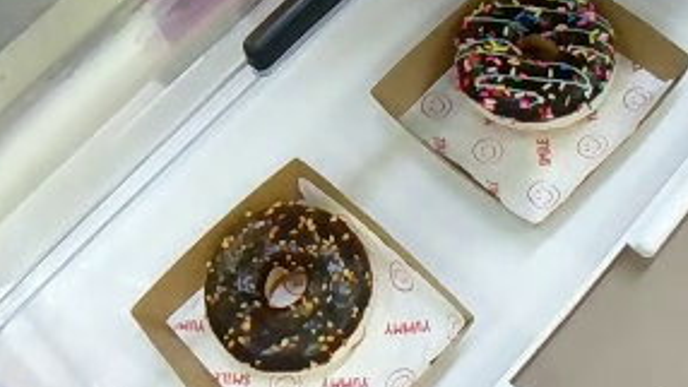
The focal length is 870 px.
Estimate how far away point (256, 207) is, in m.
0.486
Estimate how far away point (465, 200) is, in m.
0.488
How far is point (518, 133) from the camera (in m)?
0.488
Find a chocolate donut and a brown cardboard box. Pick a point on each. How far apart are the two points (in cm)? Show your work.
Chocolate donut: at (294, 239), depth ~ 46.7 cm
Brown cardboard box: at (181, 282), depth ~ 47.5 cm
Offset across the image ~ 7.0 cm
Depth offset = 47.5 - 46.7 = 0.8 cm
Straight-line distance = sqrt(offset across the image**2 + depth offset**2) = sqrt(7.0**2 + 0.8**2) = 7.0 cm
